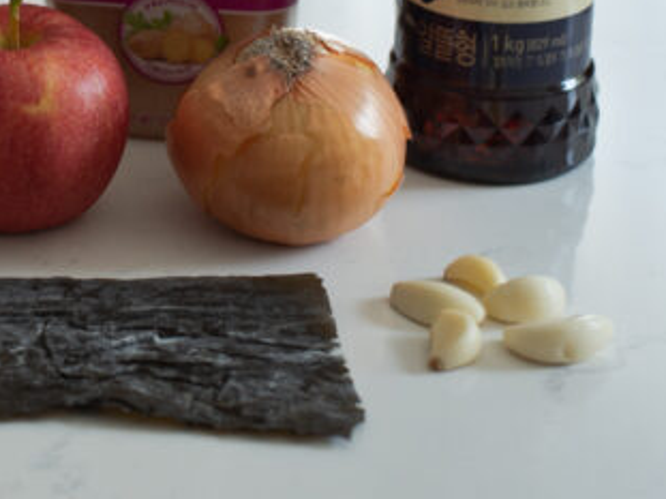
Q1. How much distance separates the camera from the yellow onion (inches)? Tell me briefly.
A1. Looks like 35.8 inches.

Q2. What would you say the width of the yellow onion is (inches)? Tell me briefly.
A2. Around 3.1 inches across.

